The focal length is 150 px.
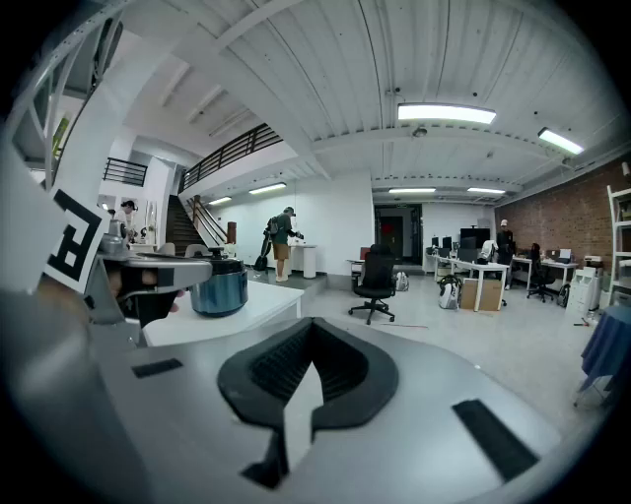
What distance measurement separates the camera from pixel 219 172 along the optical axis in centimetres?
336.1

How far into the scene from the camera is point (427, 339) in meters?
1.336

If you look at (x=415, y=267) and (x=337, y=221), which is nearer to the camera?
(x=337, y=221)

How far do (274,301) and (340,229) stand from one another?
9.544 feet

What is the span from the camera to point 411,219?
4.830 metres

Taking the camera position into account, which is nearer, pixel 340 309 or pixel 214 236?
pixel 340 309

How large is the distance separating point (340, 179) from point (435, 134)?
2256 millimetres

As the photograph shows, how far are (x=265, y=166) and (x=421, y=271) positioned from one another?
225.86 inches

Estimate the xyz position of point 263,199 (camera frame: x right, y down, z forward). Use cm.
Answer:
(-154.2, -143.4, 427.9)

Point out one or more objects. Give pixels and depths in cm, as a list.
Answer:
- person (284, 237): 286.9 cm

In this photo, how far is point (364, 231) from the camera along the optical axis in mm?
3287

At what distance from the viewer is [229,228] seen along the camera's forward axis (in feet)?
10.116

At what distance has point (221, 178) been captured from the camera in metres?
3.336

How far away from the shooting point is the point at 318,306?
97.37 inches

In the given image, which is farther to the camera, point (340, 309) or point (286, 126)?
point (340, 309)

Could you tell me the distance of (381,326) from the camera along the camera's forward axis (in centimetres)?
174.8

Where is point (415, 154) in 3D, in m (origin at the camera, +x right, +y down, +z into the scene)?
(2.025, -1.860, 2.367)

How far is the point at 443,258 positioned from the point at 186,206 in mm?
8089
